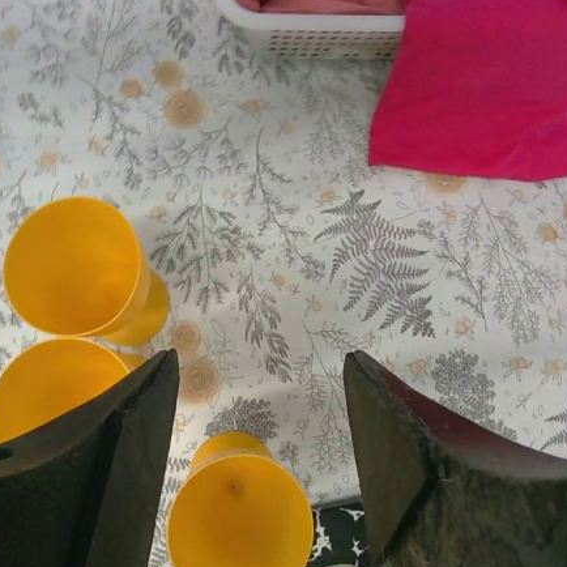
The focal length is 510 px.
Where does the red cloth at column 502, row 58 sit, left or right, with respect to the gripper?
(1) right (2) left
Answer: (1)
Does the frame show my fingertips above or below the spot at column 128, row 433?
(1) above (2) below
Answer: (1)
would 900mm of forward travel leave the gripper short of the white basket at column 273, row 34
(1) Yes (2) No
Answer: (2)
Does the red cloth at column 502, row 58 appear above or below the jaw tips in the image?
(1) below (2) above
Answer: (2)
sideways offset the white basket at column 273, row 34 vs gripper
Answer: right 7mm
